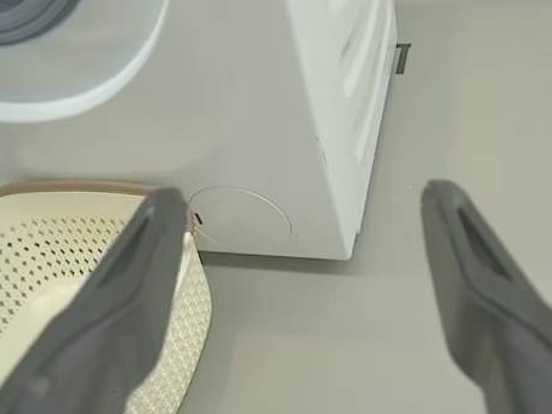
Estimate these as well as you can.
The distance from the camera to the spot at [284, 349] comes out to 61.9 centimeters.
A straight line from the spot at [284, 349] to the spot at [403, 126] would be 34.5 centimeters long.
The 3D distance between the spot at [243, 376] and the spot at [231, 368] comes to 1.7 centimeters.
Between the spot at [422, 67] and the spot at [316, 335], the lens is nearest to the spot at [316, 335].
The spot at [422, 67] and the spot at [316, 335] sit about 45.9 centimeters from each other.
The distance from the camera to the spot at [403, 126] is 80.0 centimeters.
